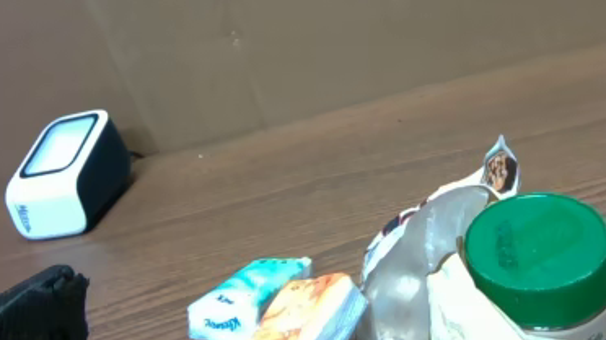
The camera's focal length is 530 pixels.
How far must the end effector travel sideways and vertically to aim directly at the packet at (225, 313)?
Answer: 8.2cm to the left / 17.0cm down
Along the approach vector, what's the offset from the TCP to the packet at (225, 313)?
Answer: 15.7cm
